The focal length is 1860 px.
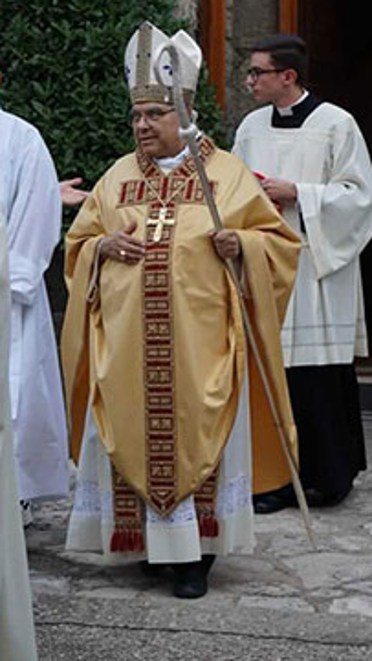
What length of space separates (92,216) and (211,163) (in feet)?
1.43

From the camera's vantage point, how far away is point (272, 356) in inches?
240

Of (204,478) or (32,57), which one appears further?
(32,57)

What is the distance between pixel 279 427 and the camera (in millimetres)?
6159

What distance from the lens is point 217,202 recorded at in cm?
604

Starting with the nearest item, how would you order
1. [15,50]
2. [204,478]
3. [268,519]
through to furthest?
[204,478] < [268,519] < [15,50]

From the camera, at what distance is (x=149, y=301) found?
19.5 feet

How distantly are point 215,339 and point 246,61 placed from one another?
4.32 m

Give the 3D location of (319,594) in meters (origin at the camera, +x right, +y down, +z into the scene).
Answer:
(0.43, 0.84, 5.98)

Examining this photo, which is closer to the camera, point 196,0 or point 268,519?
point 268,519

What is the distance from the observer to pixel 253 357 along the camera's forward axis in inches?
241

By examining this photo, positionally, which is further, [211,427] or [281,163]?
[281,163]

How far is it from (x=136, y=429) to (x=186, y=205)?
0.74m

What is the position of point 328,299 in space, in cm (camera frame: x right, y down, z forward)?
(59, -13, 768)

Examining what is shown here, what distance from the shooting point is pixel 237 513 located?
5.98 meters

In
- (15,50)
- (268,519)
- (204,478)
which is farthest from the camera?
(15,50)

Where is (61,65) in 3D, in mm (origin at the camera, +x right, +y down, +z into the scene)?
(-592, -1259, 8775)

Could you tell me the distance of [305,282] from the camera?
7662 millimetres

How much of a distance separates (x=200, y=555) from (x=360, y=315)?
7.25ft

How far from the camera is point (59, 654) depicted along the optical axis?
17.1 ft

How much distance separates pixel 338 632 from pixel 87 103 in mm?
3862

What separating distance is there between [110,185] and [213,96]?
310cm

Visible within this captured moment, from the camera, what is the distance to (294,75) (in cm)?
766
